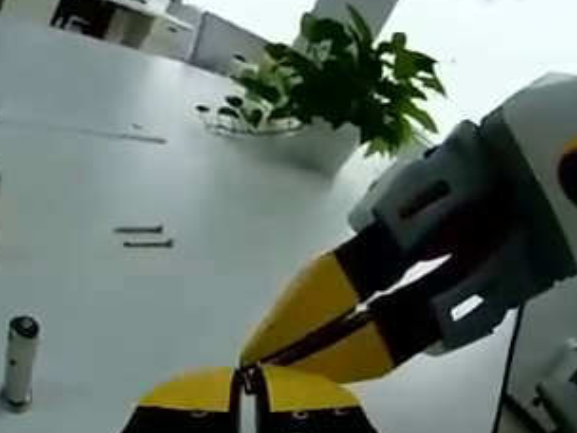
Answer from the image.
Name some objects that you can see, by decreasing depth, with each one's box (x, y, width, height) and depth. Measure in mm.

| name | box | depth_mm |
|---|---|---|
| gray chair | [188, 11, 80, 65] | 1713 |
| green potted plant | [199, 6, 247, 167] | 788 |
| silver metal cylinder | [0, 315, 40, 97] | 140 |

